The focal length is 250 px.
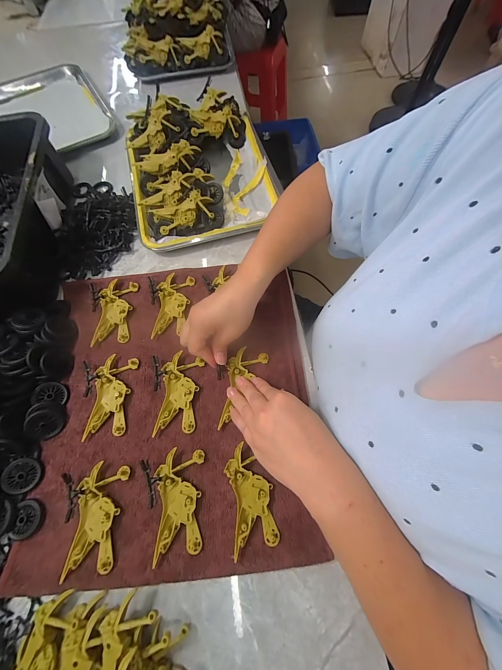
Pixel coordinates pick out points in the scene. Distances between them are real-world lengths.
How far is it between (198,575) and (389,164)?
1.493 feet

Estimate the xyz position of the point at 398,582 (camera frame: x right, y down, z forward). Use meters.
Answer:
(0.109, 0.183, 0.185)

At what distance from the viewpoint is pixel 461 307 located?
171 mm

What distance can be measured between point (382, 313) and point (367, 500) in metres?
0.16

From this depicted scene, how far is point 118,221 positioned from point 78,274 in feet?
0.37

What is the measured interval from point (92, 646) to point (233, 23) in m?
1.97

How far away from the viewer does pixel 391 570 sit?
0.19 metres

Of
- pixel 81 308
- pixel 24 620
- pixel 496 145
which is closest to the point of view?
pixel 496 145

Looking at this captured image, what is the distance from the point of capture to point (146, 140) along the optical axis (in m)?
0.48

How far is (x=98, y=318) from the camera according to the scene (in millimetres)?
369

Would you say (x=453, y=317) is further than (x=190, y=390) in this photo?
No

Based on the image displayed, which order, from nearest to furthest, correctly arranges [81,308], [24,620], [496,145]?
[496,145]
[24,620]
[81,308]

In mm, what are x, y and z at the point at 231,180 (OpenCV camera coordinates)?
(-39, -306, 496)

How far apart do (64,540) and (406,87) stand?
2996 millimetres

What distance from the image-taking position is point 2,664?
9.34 inches

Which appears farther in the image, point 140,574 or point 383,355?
point 140,574

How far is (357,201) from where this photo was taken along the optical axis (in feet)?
0.98

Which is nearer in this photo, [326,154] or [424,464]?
[424,464]

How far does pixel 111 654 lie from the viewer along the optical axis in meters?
0.22

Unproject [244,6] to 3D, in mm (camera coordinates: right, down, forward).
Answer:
(-30, -1484, 1132)

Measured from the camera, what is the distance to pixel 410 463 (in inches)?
7.14

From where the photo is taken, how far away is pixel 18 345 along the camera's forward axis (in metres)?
0.33

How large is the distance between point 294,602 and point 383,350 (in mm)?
268
